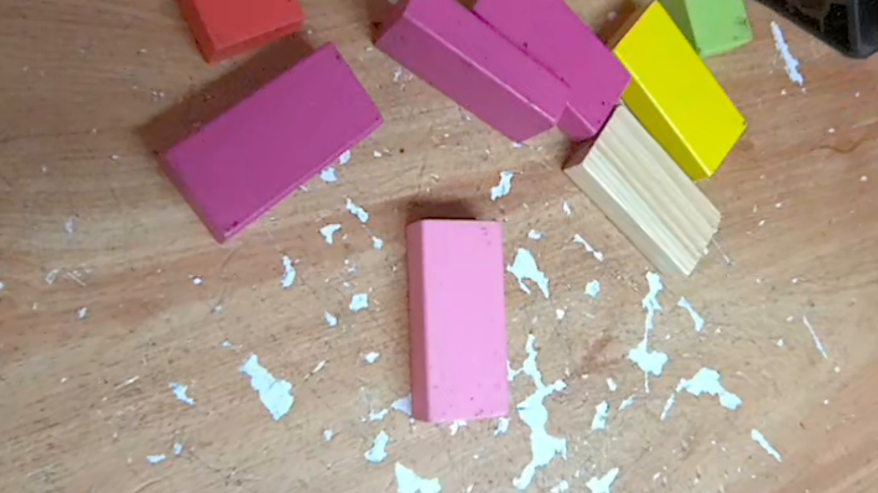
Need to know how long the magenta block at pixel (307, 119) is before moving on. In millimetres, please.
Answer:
60 mm.
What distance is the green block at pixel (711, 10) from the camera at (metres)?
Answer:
0.325 m.
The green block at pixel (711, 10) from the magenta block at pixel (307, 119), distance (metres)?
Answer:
0.168 m.
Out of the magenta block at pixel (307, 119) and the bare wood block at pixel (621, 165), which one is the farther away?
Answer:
The bare wood block.
